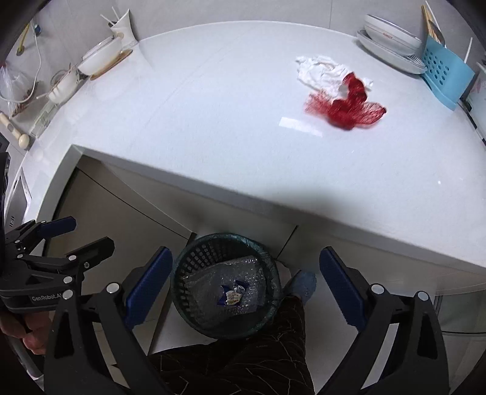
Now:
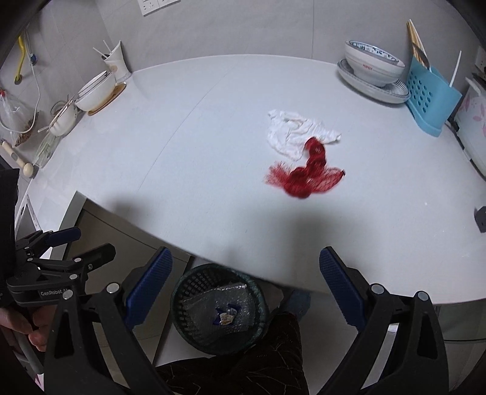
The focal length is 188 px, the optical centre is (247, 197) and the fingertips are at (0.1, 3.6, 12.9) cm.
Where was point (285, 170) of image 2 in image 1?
[326, 99]
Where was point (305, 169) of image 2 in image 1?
[346, 101]
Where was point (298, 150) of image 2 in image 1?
[333, 89]
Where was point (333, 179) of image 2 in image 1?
[375, 114]
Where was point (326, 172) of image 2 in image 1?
[367, 107]
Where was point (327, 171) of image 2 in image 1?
[368, 106]
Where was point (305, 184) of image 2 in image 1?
[349, 115]
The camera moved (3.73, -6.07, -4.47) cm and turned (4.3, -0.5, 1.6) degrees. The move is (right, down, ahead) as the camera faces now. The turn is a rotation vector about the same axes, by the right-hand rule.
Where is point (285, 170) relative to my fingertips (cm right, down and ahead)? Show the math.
Match in image 1: (326, 99)
Lens distortion: too large to triangulate
Depth by eye ≈ 22.0 cm
Right of the camera ≈ 4.6 cm
Down from the camera ≈ -3.3 cm
Offset = (right, down, depth) - fingertips = (4.6, -3.3, 22.0) - (0.1, 3.6, 12.9) = (4.5, -6.9, 9.1) cm
Between the fingers? no
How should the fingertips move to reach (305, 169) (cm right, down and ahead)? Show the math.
Match in image 1: (346, 101)
Lens distortion: too large to triangulate
Depth by eye ≈ 21.5 cm
Right of the camera ≈ 6.9 cm
Down from the camera ≈ -3.4 cm
Offset = (right, down, depth) - fingertips = (6.9, -3.4, 21.5) - (0.1, 3.6, 12.9) = (6.8, -7.0, 8.6) cm
Between the fingers? no
